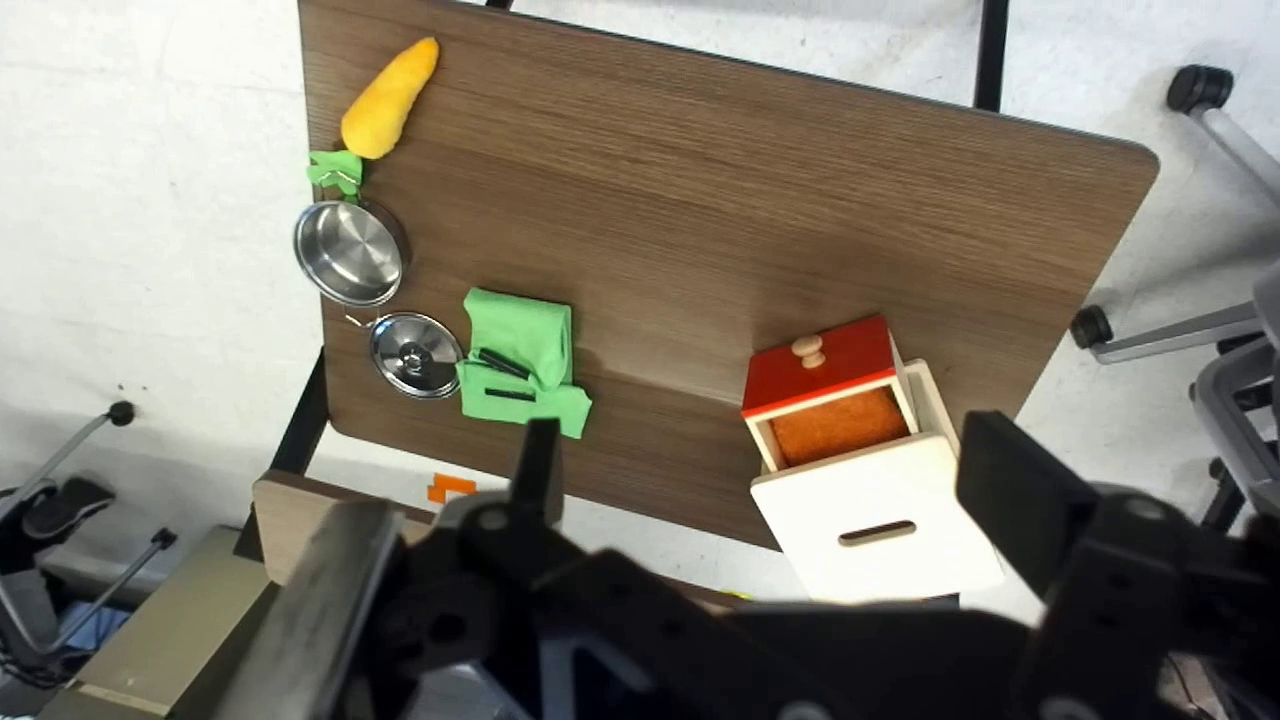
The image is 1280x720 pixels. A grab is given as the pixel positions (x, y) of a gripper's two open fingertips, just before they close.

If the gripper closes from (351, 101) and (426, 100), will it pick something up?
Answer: No

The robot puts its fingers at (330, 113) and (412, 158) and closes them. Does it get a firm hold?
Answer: Yes

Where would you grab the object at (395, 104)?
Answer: [[355, 81], [417, 123]]

